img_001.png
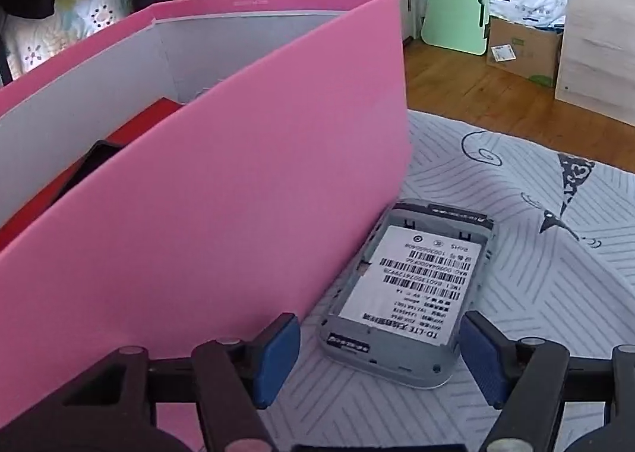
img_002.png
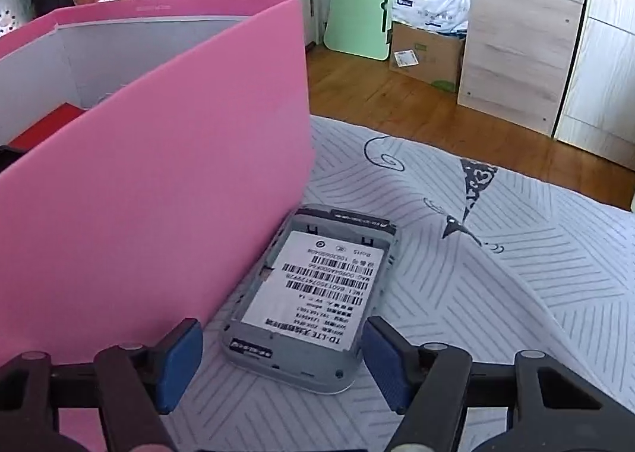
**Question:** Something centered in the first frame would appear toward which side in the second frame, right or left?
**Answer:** left

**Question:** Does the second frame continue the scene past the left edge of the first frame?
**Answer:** no

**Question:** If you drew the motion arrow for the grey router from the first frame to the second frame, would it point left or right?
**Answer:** left

